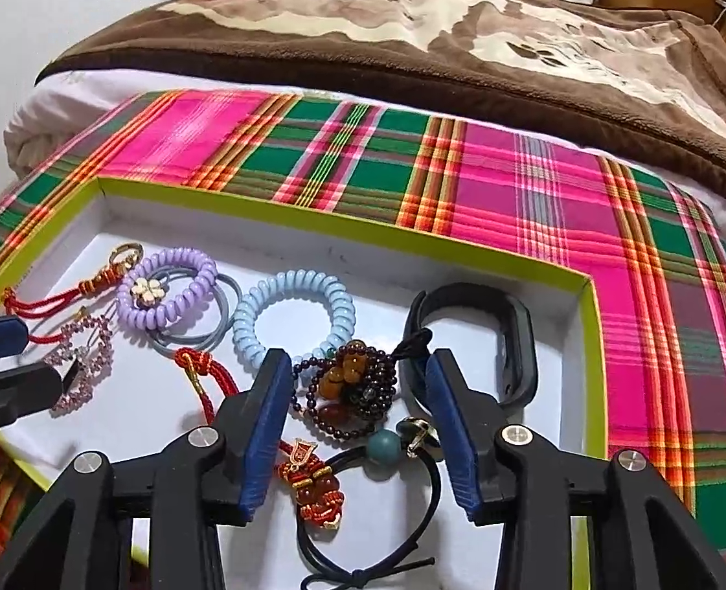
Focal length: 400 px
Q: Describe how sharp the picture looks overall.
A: The picture is fairly clear, with slightly soft, grainy detail.
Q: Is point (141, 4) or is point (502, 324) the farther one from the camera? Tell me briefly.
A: Point (141, 4), it's more distant.
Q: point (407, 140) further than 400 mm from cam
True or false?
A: False
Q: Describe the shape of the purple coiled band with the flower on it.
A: A round ring
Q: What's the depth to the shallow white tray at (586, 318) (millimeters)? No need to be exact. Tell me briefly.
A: Depth: 148 mm.
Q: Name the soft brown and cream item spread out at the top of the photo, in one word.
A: Blanket
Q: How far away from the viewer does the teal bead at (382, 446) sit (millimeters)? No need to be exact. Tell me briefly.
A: That's 130 mm.
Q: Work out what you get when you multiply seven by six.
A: Seven multiplied by six is forty-two.
